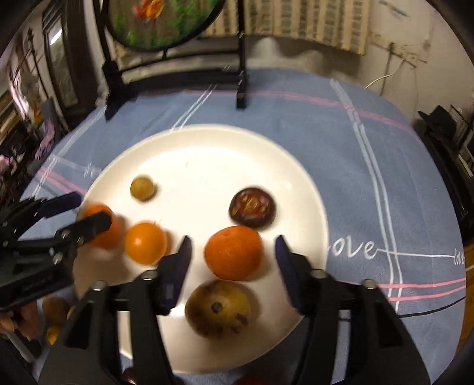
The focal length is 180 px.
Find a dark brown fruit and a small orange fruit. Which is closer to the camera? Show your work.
Dark brown fruit: at (252, 207), depth ~ 15.3 cm
Small orange fruit: at (145, 243), depth ~ 12.8 cm
Comparison: 12.8 < 15.3
Answer: small orange fruit
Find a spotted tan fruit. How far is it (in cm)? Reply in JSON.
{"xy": [218, 308], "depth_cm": 9.9}
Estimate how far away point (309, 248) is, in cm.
13.1
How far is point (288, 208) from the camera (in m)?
0.165
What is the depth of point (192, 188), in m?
0.197
